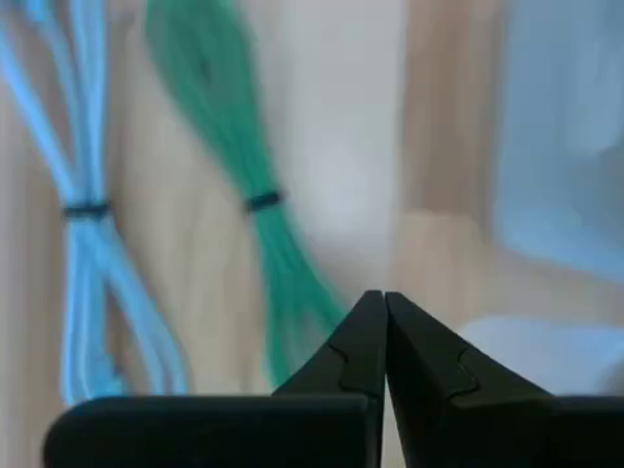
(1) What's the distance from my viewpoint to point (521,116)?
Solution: Approximately 0.167m.
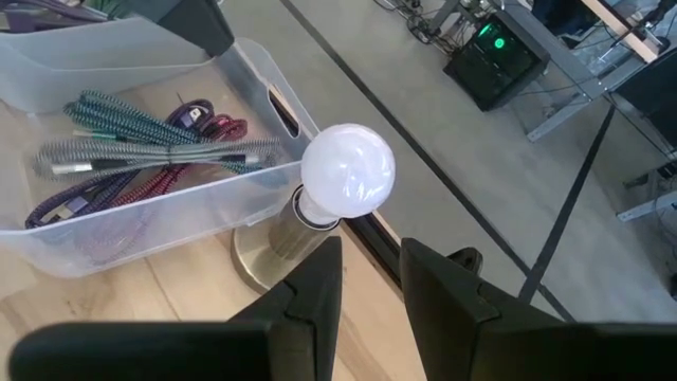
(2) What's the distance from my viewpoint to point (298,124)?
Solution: Approximately 0.287m.
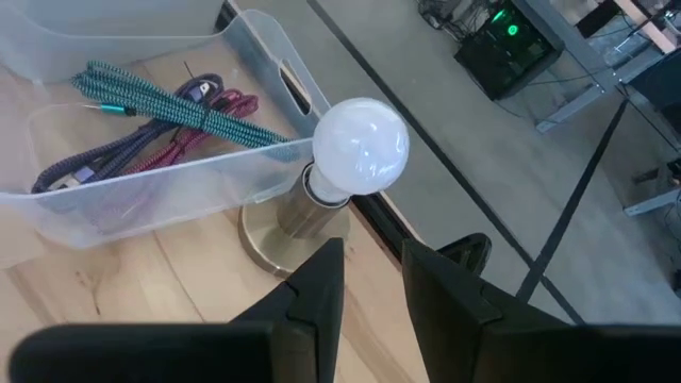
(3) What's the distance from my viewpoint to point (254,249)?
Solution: Approximately 0.271m.
